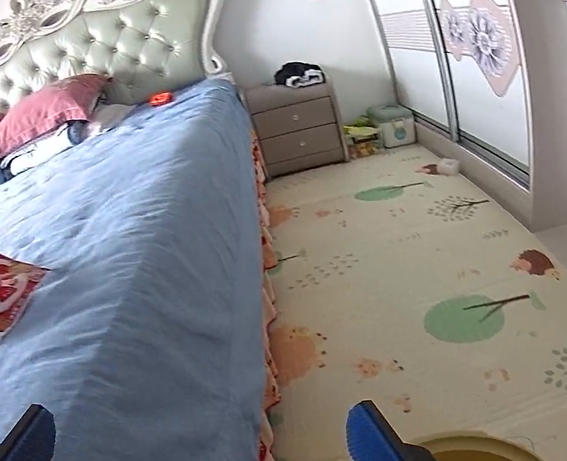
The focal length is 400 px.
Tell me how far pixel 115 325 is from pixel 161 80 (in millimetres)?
1918

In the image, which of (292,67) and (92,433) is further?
(292,67)

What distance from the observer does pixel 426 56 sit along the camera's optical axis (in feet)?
5.228

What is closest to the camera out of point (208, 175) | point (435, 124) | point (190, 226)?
point (190, 226)

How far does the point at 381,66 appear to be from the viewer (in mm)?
2085

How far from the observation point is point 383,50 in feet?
6.701

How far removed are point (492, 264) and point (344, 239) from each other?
1.610ft

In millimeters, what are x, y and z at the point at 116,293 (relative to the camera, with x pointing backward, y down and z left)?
(-296, 49, 135)

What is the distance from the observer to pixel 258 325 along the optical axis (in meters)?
0.616

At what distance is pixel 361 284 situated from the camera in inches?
42.05

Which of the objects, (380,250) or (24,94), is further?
(24,94)

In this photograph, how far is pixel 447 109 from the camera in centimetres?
158.9

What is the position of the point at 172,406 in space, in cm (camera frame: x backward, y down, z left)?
(-26.3, 13.0, 8.0)

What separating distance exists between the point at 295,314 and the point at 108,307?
771 mm

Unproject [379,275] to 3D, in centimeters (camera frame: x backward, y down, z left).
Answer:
(-108.7, 11.7, -27.2)

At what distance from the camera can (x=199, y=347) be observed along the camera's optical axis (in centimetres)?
35.7

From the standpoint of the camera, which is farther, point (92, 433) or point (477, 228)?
point (477, 228)

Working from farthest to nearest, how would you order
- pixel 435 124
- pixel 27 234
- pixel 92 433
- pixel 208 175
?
pixel 435 124 → pixel 208 175 → pixel 27 234 → pixel 92 433

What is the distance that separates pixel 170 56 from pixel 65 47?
0.605 meters

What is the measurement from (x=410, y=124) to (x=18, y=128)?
192.9 cm

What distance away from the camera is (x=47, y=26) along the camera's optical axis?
5.649 ft

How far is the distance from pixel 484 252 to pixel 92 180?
41.07 inches

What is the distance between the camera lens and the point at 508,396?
0.649 meters
